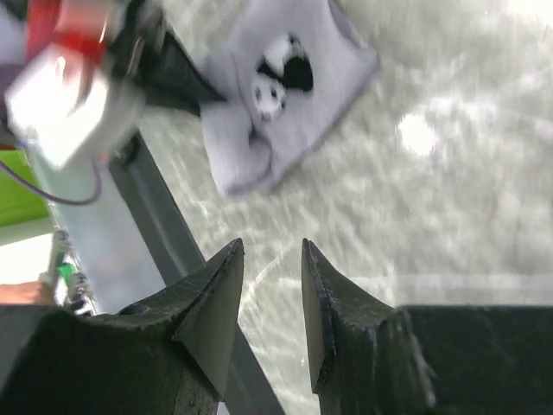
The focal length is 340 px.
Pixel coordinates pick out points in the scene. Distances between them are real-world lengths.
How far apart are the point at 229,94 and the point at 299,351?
9.95 inches

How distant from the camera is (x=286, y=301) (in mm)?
332

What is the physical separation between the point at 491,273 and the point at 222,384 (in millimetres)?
173

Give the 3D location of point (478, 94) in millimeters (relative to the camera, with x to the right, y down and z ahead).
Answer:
(108, -62, 187)

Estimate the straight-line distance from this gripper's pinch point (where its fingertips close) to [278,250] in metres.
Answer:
0.176

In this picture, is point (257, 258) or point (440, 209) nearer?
point (440, 209)

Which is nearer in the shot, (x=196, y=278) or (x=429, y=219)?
(x=196, y=278)

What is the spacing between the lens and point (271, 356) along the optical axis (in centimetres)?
36.7

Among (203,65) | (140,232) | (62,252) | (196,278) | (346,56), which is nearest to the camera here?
(196,278)

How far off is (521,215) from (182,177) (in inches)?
13.54

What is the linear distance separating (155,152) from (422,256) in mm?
356

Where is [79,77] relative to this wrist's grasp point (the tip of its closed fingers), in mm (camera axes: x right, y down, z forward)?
(-86, -76, 1)

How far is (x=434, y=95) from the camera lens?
20.3 cm

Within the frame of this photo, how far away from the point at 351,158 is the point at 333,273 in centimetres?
16.1

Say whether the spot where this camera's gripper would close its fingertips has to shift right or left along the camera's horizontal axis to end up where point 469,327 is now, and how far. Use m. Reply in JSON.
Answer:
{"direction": "right", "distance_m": 0.023}

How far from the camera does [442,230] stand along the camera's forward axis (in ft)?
0.709

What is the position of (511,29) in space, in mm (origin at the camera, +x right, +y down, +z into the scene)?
(116, -90, 172)

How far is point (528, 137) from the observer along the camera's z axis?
176 mm

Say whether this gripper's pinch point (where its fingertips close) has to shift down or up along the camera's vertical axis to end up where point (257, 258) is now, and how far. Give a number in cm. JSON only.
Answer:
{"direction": "down", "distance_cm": 3.5}

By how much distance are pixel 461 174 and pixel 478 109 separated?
0.038m

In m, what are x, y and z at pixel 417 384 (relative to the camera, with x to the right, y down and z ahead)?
(0.012, 0.017, 0.031)

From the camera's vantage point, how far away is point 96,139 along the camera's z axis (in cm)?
16.2

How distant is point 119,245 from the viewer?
590mm

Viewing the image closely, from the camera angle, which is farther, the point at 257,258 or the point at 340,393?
the point at 257,258

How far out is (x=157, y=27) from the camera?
20.2 cm

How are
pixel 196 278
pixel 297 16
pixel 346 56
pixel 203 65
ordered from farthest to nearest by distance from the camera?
1. pixel 203 65
2. pixel 297 16
3. pixel 346 56
4. pixel 196 278

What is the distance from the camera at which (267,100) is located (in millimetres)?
293
